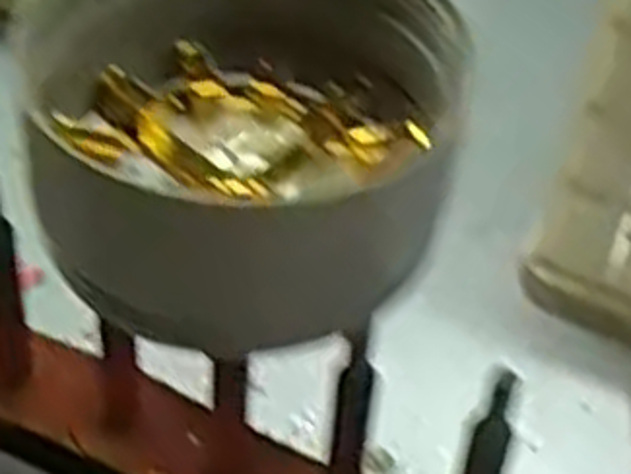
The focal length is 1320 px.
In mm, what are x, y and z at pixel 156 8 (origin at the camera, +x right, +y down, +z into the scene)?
(-54, -78, 445)

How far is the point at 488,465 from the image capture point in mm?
475

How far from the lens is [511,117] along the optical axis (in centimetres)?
100.3

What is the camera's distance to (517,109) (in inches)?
39.46

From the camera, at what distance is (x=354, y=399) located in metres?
0.491

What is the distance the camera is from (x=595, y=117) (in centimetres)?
58.5

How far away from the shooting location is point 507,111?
1.001 m

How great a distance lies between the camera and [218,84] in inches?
18.43

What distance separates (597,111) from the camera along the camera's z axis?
1.912ft

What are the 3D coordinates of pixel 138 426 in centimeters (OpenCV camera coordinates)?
(-7.6, 8.1, 56.6)

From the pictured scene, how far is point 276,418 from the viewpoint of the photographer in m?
0.613

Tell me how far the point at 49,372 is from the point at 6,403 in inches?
0.95

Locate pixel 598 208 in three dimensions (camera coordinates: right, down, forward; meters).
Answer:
(0.128, -0.013, 0.614)

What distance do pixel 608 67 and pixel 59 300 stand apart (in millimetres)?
292
